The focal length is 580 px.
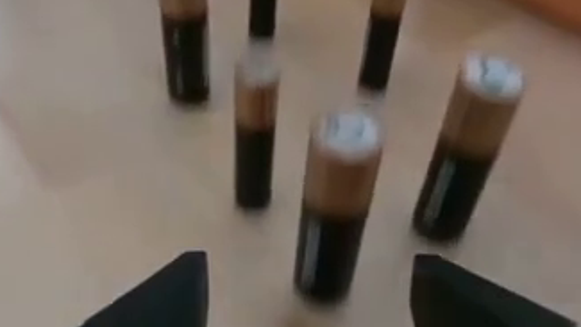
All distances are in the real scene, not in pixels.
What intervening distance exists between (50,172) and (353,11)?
13.7cm

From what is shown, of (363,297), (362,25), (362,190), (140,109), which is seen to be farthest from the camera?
(362,25)

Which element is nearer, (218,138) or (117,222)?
(117,222)

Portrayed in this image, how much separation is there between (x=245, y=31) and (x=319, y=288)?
4.81 inches

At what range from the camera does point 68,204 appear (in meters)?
0.15

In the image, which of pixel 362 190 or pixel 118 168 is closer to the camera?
pixel 362 190

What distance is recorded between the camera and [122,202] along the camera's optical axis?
6.05 inches

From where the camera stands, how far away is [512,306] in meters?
0.08

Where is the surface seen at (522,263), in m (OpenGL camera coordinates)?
(0.058, -0.025, -0.148)

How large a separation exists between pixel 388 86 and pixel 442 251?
71mm

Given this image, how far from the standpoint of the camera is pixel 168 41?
17.1 cm

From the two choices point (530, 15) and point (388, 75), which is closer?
point (388, 75)

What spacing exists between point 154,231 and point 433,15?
152 millimetres

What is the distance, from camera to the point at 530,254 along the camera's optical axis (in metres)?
0.15

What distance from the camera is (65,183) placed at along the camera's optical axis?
15.7cm

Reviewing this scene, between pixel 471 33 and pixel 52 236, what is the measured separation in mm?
171

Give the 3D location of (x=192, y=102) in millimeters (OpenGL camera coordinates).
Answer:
(-32, 20, -186)

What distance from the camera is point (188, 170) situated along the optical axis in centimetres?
16.4

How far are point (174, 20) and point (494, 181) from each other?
10.3 cm

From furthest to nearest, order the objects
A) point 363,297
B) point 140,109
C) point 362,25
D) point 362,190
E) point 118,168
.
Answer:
point 362,25
point 140,109
point 118,168
point 363,297
point 362,190

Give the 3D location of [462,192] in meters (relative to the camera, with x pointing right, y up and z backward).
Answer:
(0.040, -0.007, -0.138)

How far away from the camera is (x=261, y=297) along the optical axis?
135 mm

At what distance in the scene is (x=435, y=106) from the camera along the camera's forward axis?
194mm
